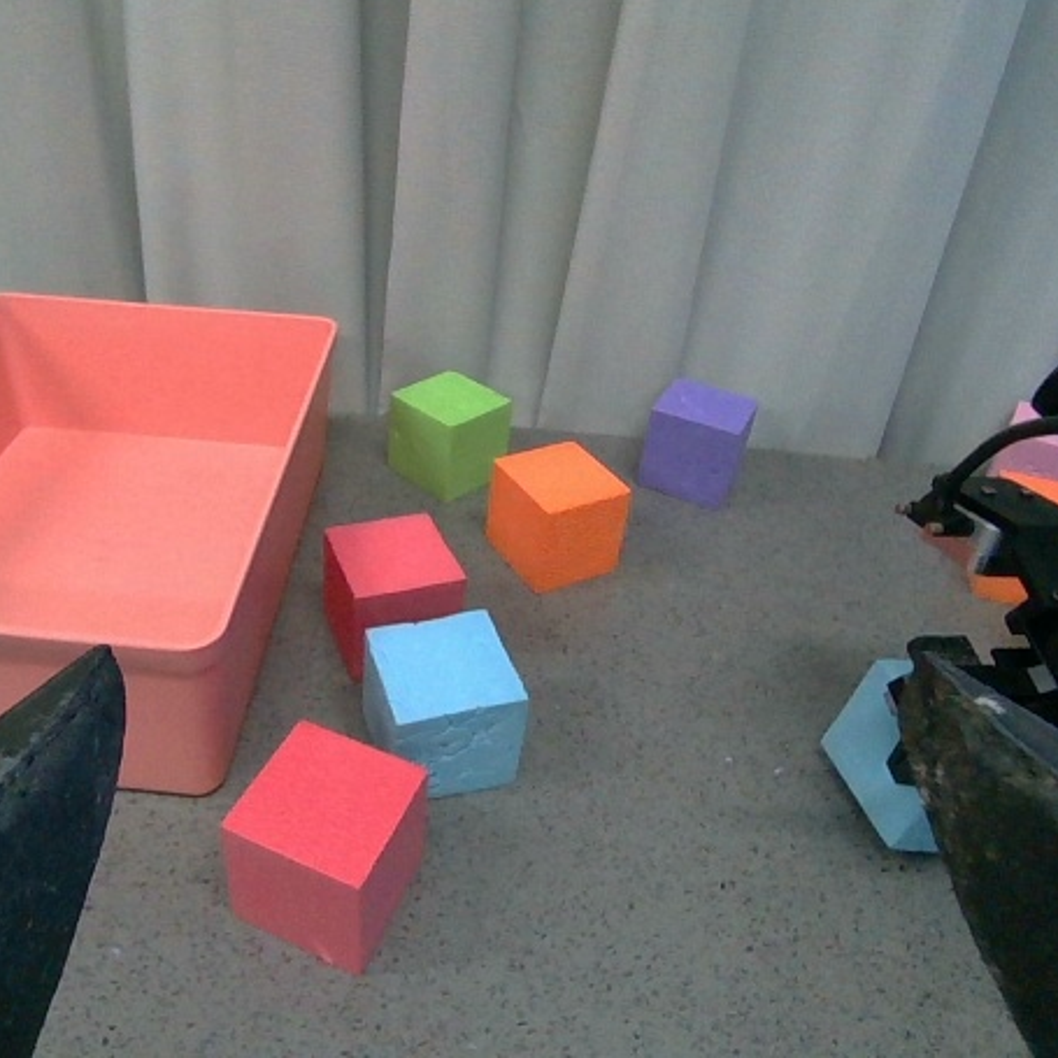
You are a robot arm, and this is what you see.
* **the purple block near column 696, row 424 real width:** 6 centimeters.
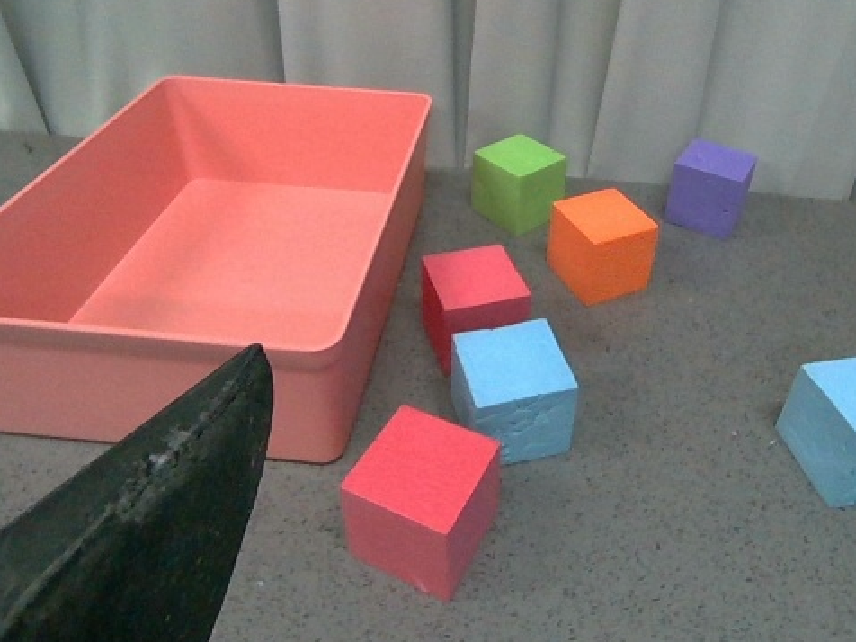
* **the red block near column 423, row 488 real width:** 8 centimeters.
